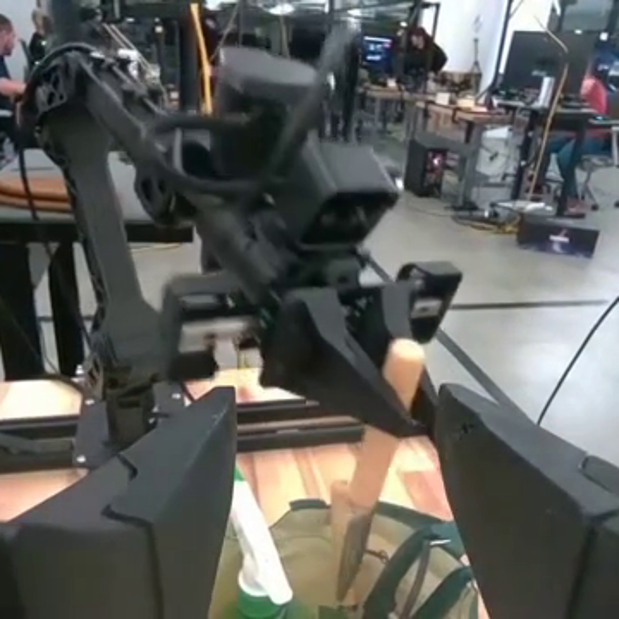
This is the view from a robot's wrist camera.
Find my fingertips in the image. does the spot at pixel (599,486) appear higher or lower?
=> Lower.
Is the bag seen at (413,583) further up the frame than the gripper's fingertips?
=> No.
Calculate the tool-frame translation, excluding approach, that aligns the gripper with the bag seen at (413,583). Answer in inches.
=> Right by 2.9 inches and down by 9.8 inches.
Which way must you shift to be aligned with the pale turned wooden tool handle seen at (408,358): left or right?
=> Right.
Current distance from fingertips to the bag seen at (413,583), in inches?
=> 12.7 inches.
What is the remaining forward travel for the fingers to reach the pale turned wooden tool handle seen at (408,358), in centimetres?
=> 13.3 centimetres.
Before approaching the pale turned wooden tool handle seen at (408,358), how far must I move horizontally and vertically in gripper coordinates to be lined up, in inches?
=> Right by 1.7 inches and down by 2.1 inches.
